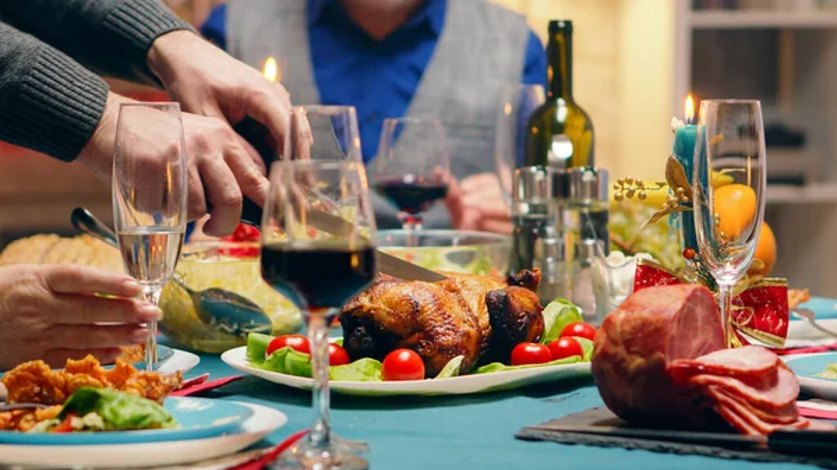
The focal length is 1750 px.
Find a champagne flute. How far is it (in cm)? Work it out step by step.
Pixel: (151, 198)
Edges: (148, 103), (151, 368)
Size in the image = sqrt((151 - 148)^2 + (368 - 103)^2) = 265 px
Physical size: about 21.8 cm
Depth = focal length * physical size / size in the image = 1750 * 21.8 / 265 = 144.0 cm
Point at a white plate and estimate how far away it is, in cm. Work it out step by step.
Pixel: (419, 385)
Edges: (221, 357), (589, 374)
Size in the image = sqrt((589 - 221)^2 + (374 - 357)^2) = 368 px
Physical size: about 30.6 cm
Depth = focal length * physical size / size in the image = 1750 * 30.6 / 368 = 145.5 cm
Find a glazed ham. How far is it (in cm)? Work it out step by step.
Pixel: (689, 367)
Edges: (600, 331), (829, 426)
Size in the image = sqrt((829 - 600)^2 + (426 - 331)^2) = 248 px
Physical size: about 18.5 cm
Depth = focal length * physical size / size in the image = 1750 * 18.5 / 248 = 130.5 cm
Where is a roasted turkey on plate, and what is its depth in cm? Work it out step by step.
Pixel: (444, 318)
Edges: (342, 325), (541, 310)
Size in the image = sqrt((541 - 342)^2 + (325 - 310)^2) = 200 px
Physical size: about 17.5 cm
Depth = focal length * physical size / size in the image = 1750 * 17.5 / 200 = 153.1 cm
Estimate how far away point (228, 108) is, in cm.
181.6
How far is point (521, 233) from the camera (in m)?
1.929
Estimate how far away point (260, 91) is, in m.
1.784
